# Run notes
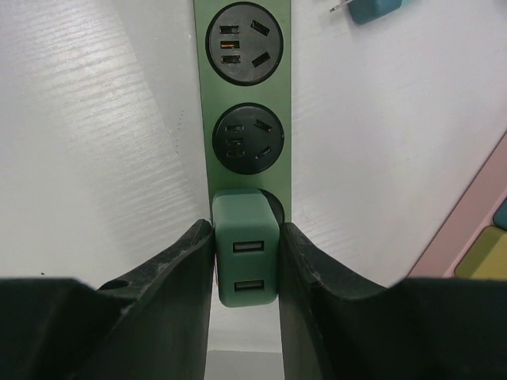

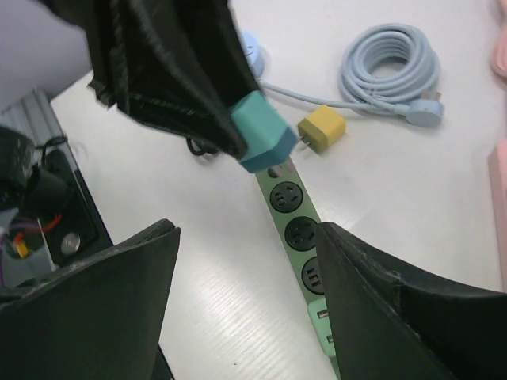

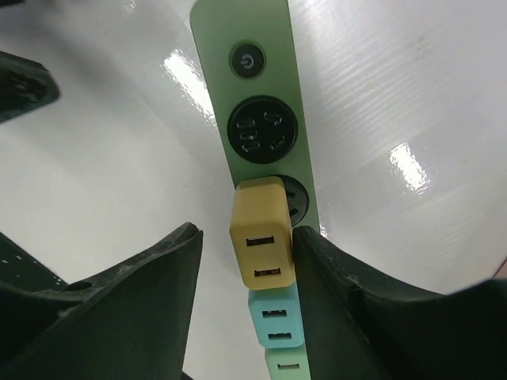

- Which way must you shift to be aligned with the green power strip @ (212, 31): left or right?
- left
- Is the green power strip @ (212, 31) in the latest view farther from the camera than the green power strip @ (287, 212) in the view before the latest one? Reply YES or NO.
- NO
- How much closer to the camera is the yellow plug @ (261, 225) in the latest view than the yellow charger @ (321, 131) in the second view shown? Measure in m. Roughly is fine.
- 0.23 m
